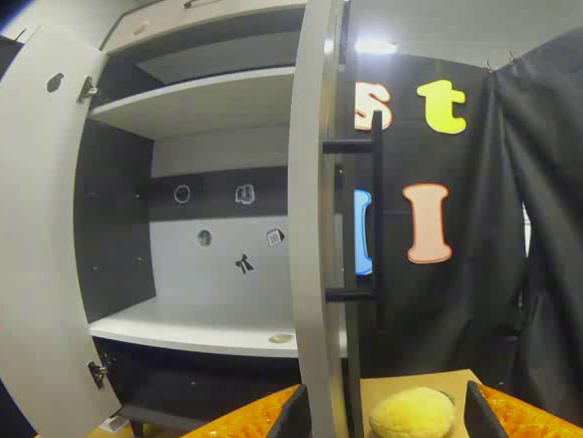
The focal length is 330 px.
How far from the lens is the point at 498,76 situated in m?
1.07

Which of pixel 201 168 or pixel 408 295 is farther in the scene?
pixel 408 295

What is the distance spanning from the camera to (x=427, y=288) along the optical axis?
1.03m

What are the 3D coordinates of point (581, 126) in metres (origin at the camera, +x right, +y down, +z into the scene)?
(0.800, -0.358, 0.608)

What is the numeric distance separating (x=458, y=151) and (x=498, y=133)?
0.21 m

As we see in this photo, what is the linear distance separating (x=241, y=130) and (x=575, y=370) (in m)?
1.16

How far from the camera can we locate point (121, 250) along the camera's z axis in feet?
2.14

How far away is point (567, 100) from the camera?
66.2cm

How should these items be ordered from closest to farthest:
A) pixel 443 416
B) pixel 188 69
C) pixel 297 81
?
pixel 297 81 → pixel 443 416 → pixel 188 69

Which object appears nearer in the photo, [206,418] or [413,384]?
[206,418]

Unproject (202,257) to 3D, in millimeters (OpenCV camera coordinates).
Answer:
(-213, 96, 731)

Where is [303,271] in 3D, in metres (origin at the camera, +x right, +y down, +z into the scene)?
(0.005, 0.028, 0.151)

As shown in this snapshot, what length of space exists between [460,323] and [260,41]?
1.21 meters

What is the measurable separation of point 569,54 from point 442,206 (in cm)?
81.9

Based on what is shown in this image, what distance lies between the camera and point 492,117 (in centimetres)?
108.9

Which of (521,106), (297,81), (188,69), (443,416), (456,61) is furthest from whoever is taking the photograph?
(456,61)

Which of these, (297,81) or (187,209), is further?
(187,209)

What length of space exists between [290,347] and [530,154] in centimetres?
107.4

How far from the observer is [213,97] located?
544 mm

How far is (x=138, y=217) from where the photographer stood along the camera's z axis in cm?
72.5

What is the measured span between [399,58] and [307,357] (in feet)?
4.54

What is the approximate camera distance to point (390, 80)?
3.727ft

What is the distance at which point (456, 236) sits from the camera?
3.460ft
